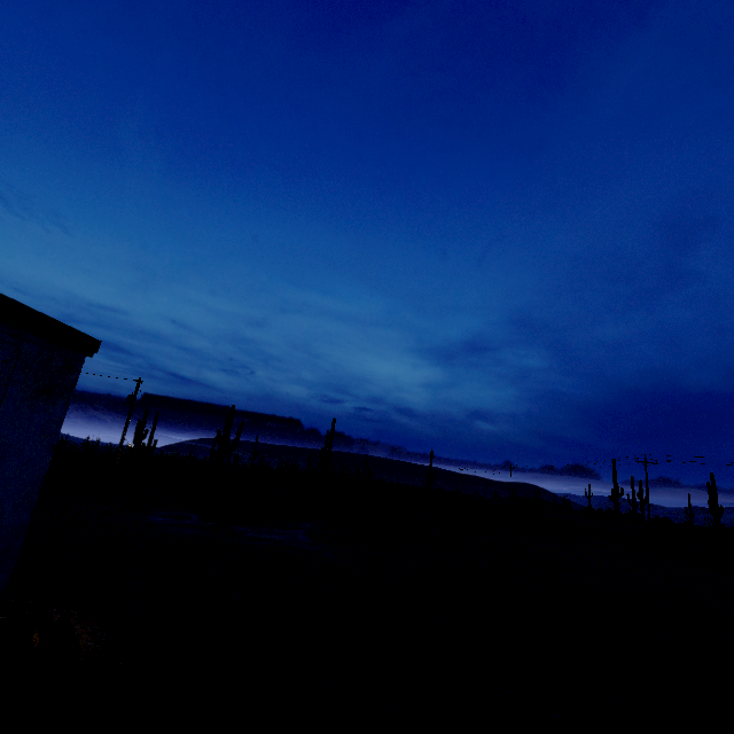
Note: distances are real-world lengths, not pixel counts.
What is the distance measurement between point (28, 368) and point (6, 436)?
796mm

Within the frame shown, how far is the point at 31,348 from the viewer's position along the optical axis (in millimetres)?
4371

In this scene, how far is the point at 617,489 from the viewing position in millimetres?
65625

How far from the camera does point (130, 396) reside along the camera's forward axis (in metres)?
27.5

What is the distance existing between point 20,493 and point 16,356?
170 cm

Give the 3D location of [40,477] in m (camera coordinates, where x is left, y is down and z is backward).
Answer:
(4.19, 1.42, -4.71)

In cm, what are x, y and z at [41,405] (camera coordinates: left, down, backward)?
(408, 48, -461)

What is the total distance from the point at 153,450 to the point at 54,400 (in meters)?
39.4

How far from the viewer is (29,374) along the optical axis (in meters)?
4.39

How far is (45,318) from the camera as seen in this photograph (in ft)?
14.5

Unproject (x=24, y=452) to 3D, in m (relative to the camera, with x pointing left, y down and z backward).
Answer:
(4.15, 1.04, -4.45)

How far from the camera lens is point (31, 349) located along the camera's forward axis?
438 cm

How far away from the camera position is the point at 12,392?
13.8 ft

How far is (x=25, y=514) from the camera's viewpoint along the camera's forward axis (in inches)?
180

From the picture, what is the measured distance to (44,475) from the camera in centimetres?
476
